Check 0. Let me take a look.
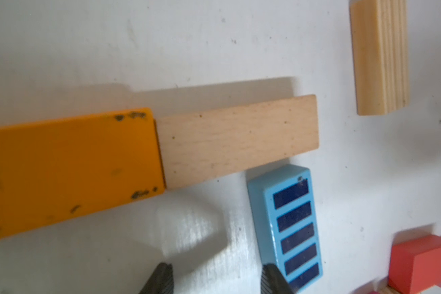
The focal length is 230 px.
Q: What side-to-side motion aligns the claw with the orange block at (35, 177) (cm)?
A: Estimate: 5.3 cm to the left.
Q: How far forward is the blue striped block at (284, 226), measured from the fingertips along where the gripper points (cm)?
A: 1.6 cm along the approach axis.
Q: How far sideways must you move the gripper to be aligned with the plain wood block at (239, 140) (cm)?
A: Approximately 0.8 cm to the right.
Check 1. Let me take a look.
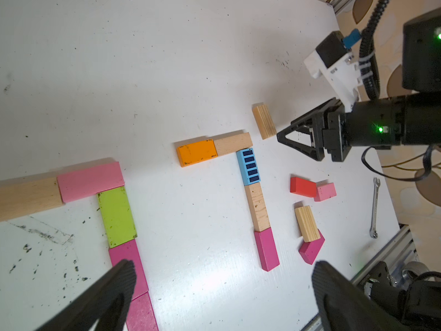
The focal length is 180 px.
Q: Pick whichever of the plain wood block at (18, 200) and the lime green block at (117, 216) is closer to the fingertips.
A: The lime green block is nearer.
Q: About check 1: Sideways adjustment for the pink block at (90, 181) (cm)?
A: About 15.3 cm to the left, I think.
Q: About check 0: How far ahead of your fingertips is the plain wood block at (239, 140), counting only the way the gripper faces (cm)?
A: Approximately 1.9 cm.
